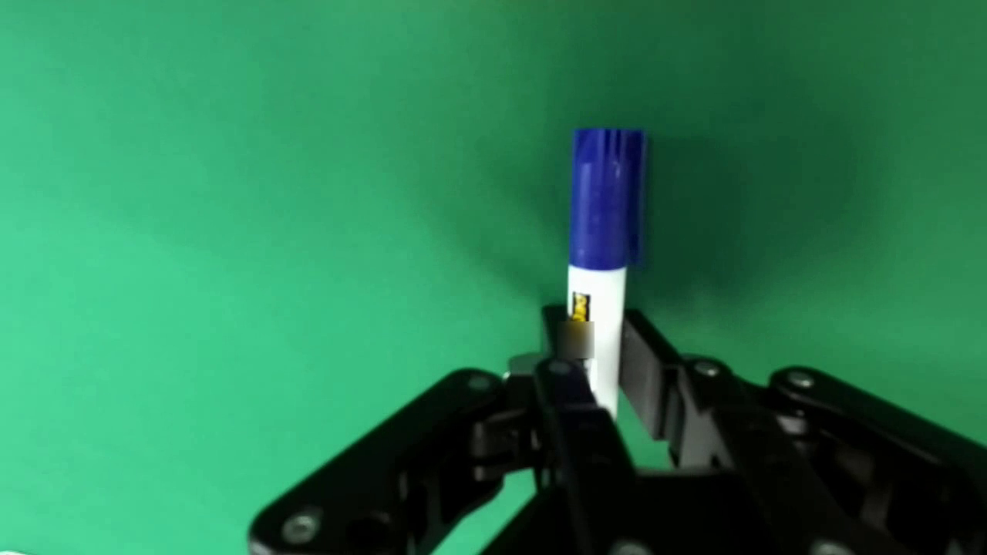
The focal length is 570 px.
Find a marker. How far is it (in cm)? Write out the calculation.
Pixel: (608, 149)
Endpoints: (568, 271), (626, 274)
Span in pixels = √((626 − 568)² + (274 − 271)²) = 58 px
Physical span ≈ 1.6 cm
Distance from the camera = focal length × physical span ÷ span in pixels = 570 × 1.6 ÷ 58 = 15.7 cm
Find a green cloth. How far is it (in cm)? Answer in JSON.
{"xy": [286, 160], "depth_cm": 17.7}
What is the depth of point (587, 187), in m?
0.151
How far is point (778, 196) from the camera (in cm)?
16.4
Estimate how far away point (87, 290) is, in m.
0.200
